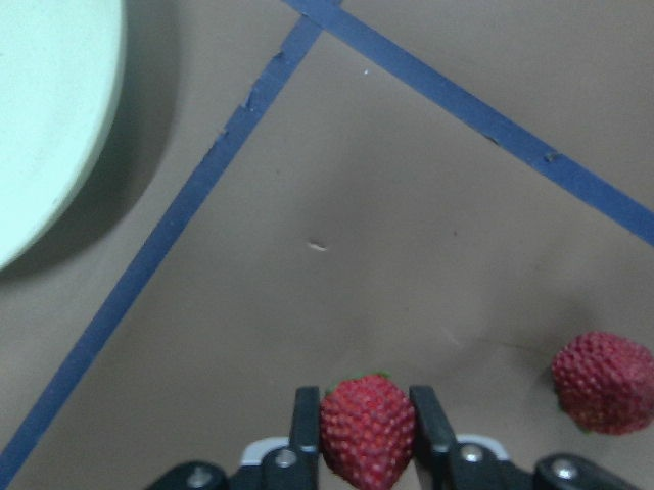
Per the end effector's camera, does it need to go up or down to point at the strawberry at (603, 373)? To aim directly at the strawberry at (603, 373), the end effector must shift, in its own camera frame, up.
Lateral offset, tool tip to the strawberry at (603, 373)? Taken left-right from the claw, the strawberry at (603, 373) is located 7.1 centimetres to the right.
